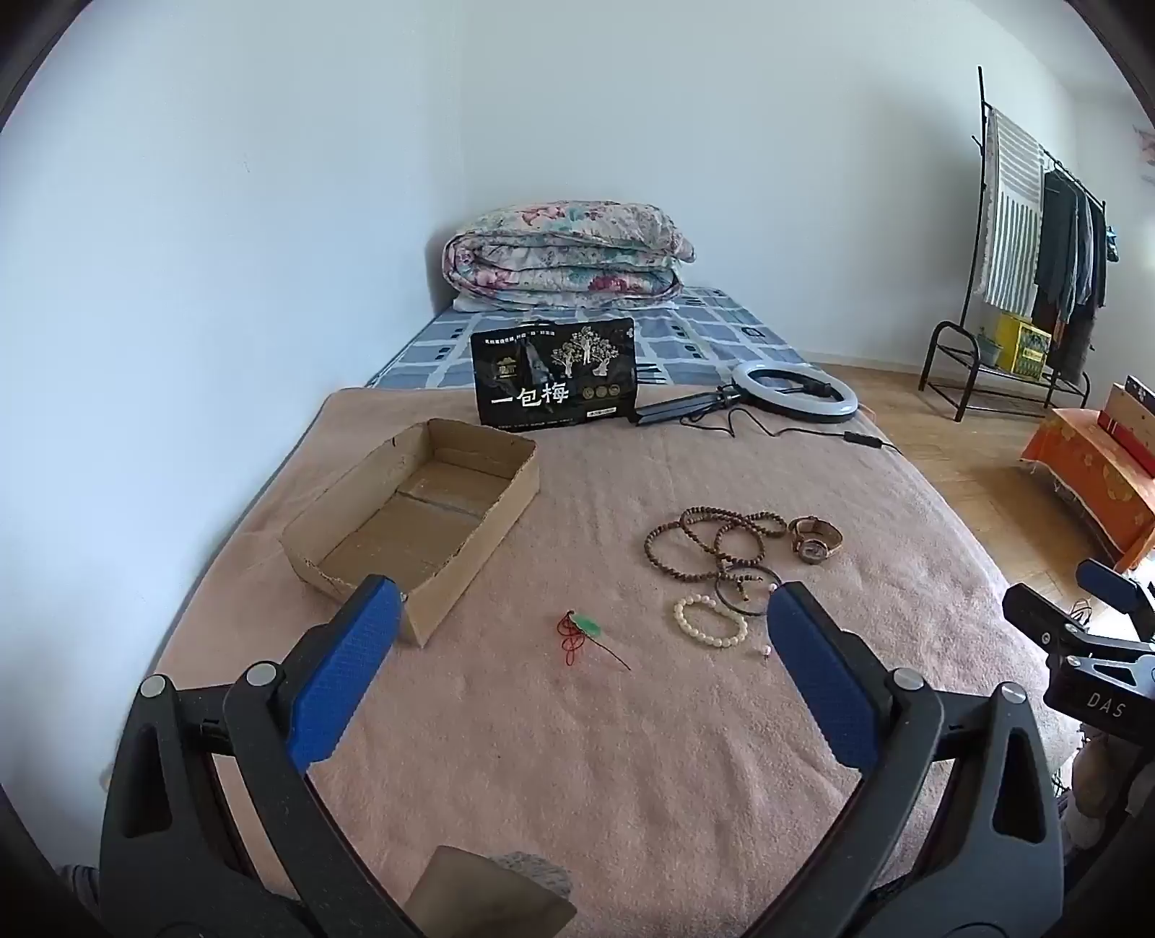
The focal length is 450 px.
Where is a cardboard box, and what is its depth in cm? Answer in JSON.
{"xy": [431, 503], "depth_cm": 49.1}
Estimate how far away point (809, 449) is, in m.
0.609
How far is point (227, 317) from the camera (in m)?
0.423
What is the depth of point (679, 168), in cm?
145.9
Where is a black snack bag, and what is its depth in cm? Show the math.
Pixel: (543, 372)
Endpoints: (475, 380), (634, 365)
Apparent span = sqrt((634 - 475)^2 + (380 - 365)^2) = 160 px
Real span: about 23.3 cm
Distance = focal length * real span / apparent span = 450 * 23.3 / 160 = 65.5 cm
